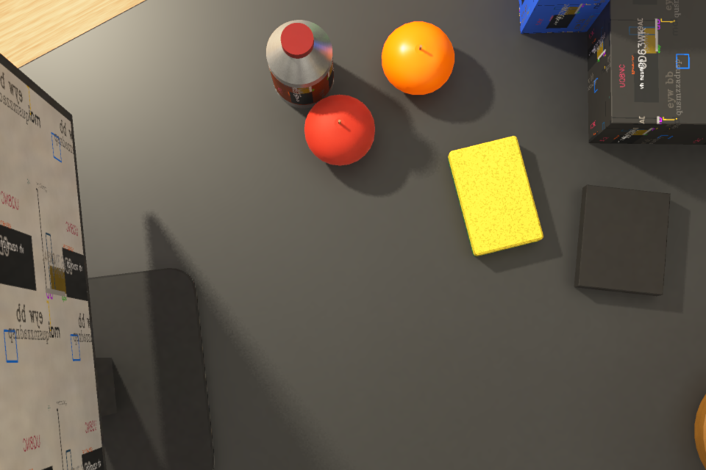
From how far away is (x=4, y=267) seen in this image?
730 mm

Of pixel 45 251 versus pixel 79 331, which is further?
pixel 79 331

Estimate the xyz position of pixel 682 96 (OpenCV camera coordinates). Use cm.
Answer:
(31.1, -13.1, 101.0)

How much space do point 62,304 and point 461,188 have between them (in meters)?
0.414

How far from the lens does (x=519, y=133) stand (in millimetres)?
1105

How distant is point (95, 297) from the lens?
3.526ft

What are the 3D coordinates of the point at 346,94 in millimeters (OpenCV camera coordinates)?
(-7, -146, 1109)

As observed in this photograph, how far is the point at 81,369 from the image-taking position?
2.961 feet

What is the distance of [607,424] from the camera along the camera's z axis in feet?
3.518

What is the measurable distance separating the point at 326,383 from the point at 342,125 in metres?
0.259

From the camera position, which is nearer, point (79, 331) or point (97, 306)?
point (79, 331)

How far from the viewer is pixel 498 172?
1075mm

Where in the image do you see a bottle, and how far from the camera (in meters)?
[301,63], 0.989 meters

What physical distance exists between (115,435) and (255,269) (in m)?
0.216

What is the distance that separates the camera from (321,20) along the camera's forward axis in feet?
3.666

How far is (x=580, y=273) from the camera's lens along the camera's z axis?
106.6 centimetres

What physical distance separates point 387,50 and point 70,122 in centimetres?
31.5

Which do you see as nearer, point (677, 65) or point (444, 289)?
point (677, 65)
